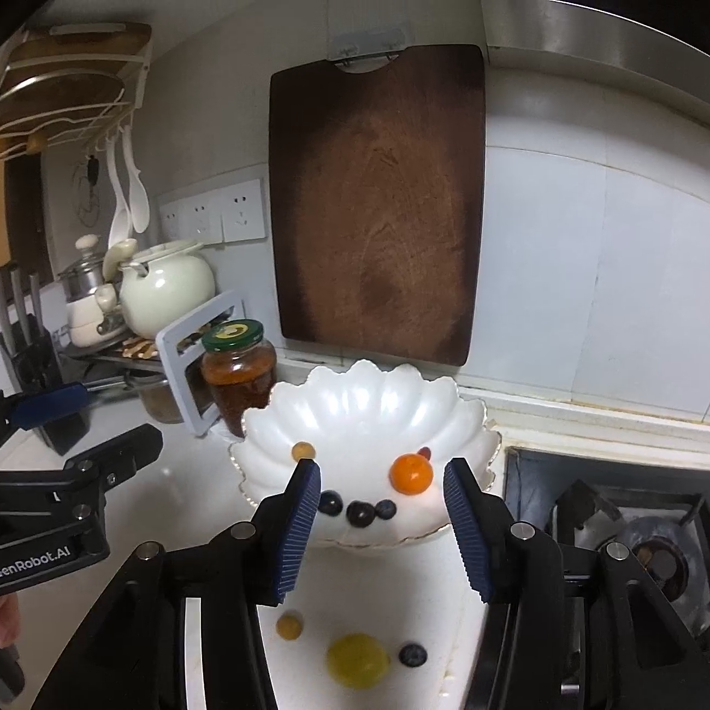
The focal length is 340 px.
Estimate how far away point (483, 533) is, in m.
0.073
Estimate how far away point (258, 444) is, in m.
0.363
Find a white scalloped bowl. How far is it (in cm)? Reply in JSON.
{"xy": [366, 398], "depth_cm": 45.9}
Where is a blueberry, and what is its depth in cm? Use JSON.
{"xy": [412, 654], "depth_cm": 19.2}
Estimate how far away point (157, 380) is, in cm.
40.6
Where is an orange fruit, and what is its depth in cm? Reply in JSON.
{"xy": [410, 474], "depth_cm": 33.2}
